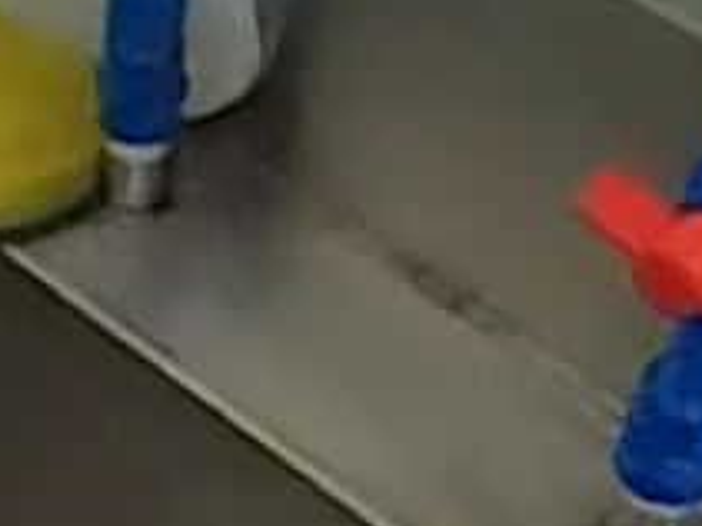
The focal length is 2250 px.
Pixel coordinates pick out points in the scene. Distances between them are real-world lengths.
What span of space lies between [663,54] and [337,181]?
0.135 meters

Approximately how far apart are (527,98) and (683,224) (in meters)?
0.126

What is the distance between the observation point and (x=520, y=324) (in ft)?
2.386

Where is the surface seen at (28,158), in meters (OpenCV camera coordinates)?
(-0.104, -0.034, 0.727)

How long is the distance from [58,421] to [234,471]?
0.256ft

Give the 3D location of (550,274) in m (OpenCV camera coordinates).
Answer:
(0.061, 0.004, 0.707)

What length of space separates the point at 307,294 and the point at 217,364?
0.128ft

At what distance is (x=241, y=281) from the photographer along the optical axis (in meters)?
0.757

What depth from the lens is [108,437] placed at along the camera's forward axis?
0.934 metres

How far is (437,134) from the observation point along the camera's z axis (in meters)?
0.692

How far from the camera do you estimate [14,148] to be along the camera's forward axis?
2.387 feet

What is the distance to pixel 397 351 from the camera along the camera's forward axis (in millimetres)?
750

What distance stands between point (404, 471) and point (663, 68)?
18.5cm

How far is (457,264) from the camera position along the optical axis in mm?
729

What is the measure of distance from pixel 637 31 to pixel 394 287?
151mm

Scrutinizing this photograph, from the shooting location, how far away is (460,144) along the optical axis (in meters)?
0.691

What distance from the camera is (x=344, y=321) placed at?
0.759 metres

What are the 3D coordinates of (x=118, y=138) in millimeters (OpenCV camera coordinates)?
(-74, -40, 715)
